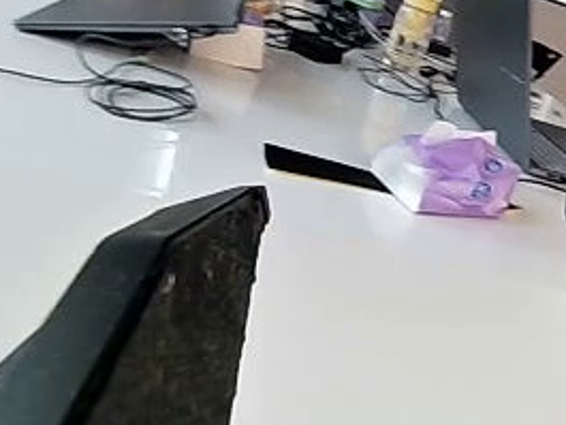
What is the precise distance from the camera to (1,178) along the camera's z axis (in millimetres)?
465

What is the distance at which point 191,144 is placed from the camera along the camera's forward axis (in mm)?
610

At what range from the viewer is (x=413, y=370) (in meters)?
0.39

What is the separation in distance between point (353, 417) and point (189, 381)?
0.913 feet

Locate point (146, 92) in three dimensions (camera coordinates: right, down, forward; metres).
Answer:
(-0.138, -0.125, 0.696)

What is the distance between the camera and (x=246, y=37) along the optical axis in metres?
0.88

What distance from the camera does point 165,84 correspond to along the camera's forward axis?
724 millimetres

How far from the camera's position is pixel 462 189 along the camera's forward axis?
598mm

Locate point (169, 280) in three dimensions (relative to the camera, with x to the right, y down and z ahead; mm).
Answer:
(-12, 7, 73)

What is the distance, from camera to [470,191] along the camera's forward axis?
0.60 meters

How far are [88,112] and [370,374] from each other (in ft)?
1.21

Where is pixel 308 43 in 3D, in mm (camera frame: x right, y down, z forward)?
(44, -289, 1099)

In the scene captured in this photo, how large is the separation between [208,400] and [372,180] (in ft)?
1.89

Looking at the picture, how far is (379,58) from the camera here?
1.25 meters

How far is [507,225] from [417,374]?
12.13 inches

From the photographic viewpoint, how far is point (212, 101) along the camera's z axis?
2.414 ft

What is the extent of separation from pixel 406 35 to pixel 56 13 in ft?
2.10
